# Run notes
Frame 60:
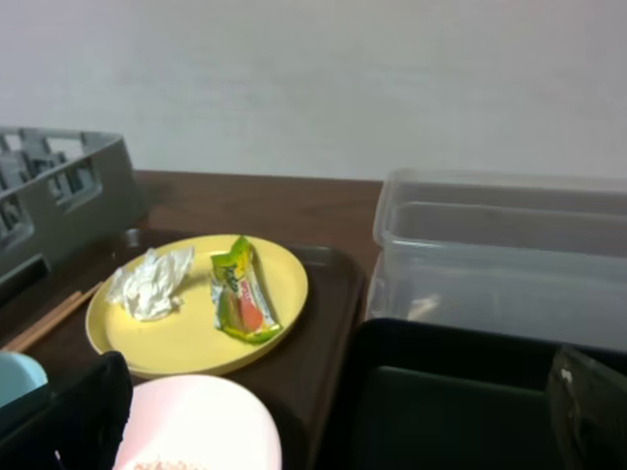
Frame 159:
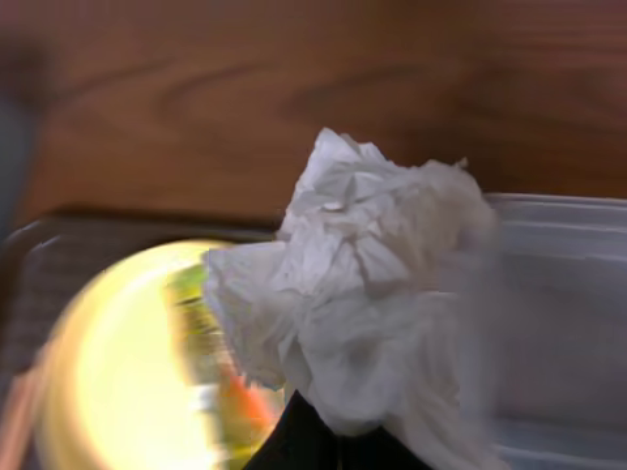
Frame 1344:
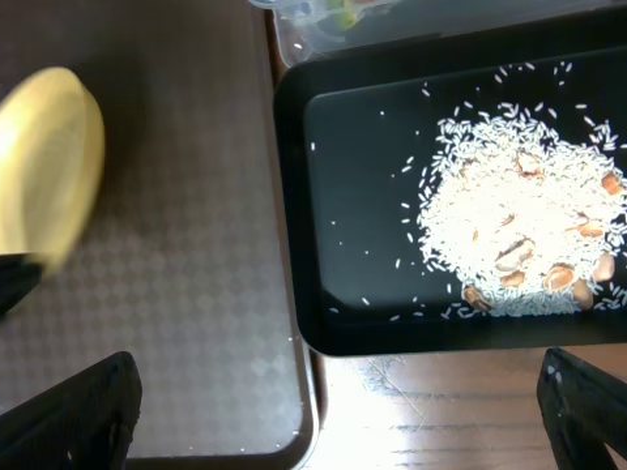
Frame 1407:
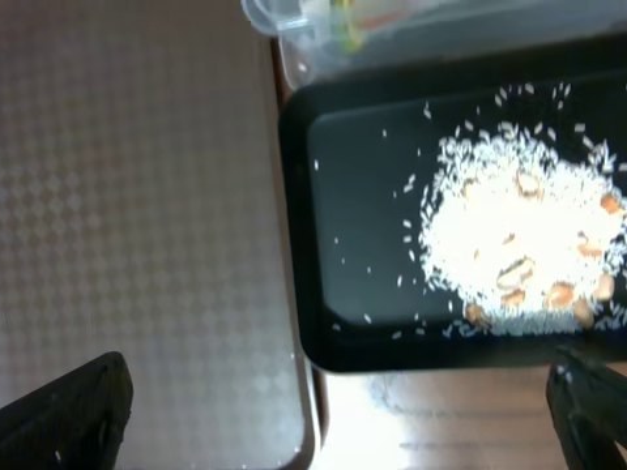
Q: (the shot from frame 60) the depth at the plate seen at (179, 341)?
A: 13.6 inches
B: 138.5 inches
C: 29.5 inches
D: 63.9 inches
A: A
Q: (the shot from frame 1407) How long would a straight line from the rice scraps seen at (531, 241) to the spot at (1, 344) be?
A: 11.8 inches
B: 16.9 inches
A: B
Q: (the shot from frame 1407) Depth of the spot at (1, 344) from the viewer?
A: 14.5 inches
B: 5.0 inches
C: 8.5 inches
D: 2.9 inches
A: A
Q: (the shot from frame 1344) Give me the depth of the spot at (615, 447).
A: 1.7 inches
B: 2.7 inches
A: B
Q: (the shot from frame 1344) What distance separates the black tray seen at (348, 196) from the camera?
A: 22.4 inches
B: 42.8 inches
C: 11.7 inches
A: C
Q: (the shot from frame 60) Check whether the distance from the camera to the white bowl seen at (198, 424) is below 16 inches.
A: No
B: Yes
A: B
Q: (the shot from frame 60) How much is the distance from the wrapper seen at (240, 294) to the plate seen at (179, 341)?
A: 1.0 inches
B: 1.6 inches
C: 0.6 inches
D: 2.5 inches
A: D
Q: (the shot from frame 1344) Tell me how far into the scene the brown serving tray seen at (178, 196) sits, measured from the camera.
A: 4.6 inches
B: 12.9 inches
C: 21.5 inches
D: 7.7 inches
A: B
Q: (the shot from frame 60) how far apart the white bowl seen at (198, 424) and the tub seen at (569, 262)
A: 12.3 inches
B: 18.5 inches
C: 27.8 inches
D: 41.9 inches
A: A
